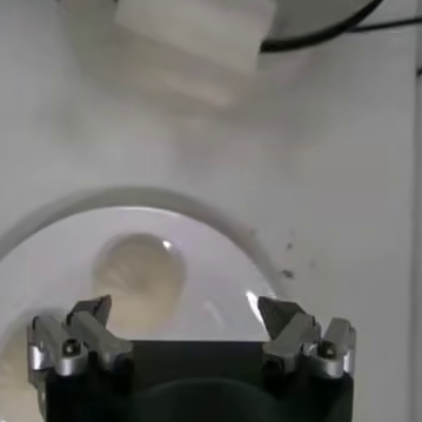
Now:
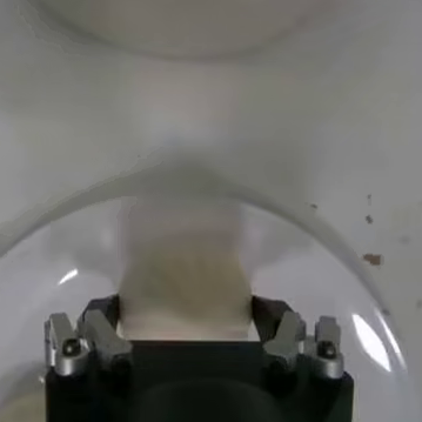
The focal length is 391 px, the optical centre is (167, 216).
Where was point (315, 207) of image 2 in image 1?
[253, 232]
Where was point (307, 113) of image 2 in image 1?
[260, 164]
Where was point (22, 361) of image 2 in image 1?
[30, 307]
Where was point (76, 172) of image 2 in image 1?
[87, 180]
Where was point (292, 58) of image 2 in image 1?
[256, 122]
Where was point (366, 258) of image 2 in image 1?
[283, 272]
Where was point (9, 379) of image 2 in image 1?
[19, 317]
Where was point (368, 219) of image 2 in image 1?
[288, 246]
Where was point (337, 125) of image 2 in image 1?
[280, 176]
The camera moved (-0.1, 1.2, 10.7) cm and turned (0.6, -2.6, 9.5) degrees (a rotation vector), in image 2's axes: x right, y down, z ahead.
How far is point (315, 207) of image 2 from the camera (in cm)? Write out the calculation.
In image 1: (253, 232)
Lens distortion: small
Corrected for the turn = (253, 232) rotated by (-0.6, 2.6, -9.5) degrees = (274, 220)
Disparity in x = 274 - 315 = -41 px
Pixels from centre = 274 - 167 = 107 px
Depth = (focal length * move right - pixels from centre * move ahead) / disparity = (391 * (-0.1) - 107 * 10.7) / (-41) = (-39.1 - 1144.9) / (-41) = -1184 / (-41) = 28.9 cm
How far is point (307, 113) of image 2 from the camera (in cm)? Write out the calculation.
In image 1: (260, 164)
Lens distortion: small
Corrected for the turn = (260, 164) rotated by (-0.6, 2.6, -9.5) degrees = (269, 151)
Disparity in x = 269 - 307 = -38 px
Pixels from centre = 269 - 167 = 102 px
Depth = (focal length * move right - pixels from centre * move ahead) / disparity = (391 * (-0.1) - 102 * 10.7) / (-38) = (-39.1 - 1091.4) / (-38) = -1130.5 / (-38) = 29.8 cm
